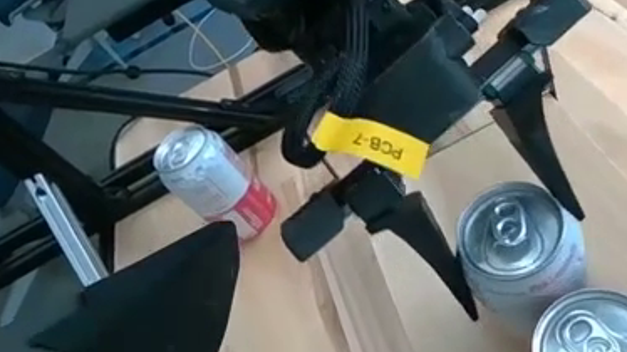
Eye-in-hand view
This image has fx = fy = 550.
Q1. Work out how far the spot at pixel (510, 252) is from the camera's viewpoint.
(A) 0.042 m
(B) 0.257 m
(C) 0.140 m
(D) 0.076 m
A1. (B)

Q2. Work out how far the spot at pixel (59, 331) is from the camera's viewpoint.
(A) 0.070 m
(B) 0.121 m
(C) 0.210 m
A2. (A)

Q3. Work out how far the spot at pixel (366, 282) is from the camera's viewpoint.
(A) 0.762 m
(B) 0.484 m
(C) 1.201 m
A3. (B)

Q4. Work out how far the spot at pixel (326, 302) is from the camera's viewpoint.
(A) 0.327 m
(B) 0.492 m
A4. (B)

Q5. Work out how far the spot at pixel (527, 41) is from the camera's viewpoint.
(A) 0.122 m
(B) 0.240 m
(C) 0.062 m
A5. (B)

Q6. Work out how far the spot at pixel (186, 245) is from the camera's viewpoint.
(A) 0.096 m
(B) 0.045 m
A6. (A)

